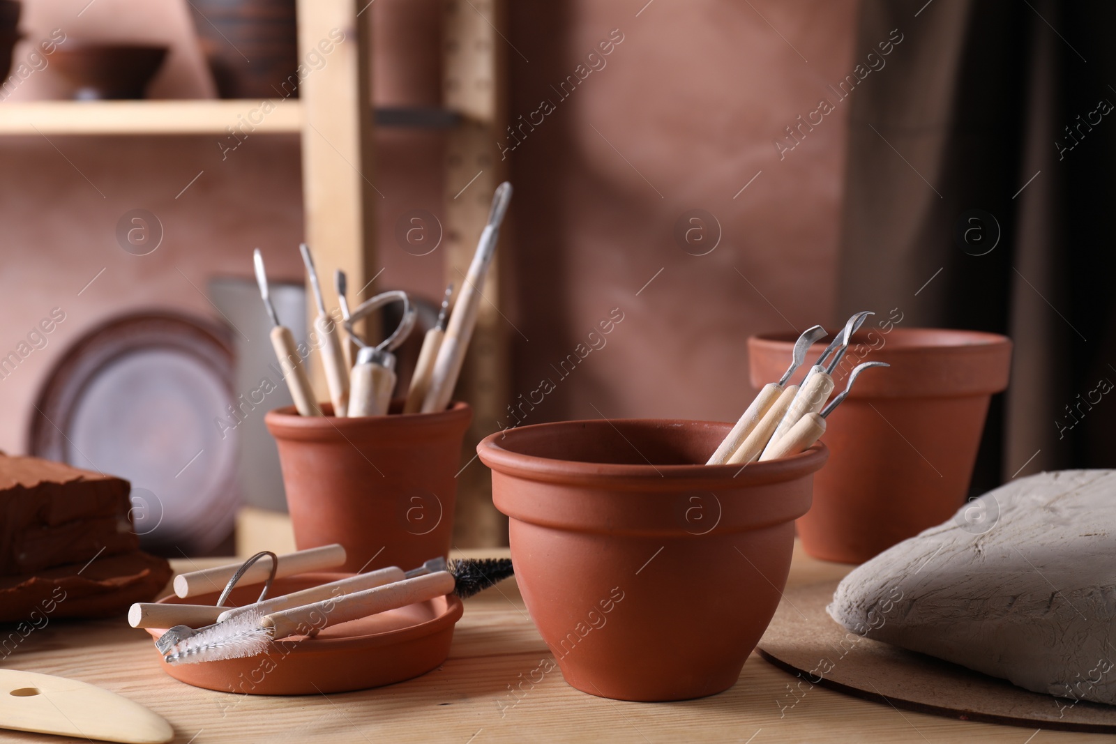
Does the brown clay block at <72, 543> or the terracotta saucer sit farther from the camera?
the brown clay block
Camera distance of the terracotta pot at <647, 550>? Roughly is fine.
62 centimetres
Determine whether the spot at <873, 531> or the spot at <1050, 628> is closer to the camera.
the spot at <1050, 628>
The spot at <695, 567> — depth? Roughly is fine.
62 centimetres
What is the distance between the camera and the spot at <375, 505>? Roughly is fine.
77 centimetres
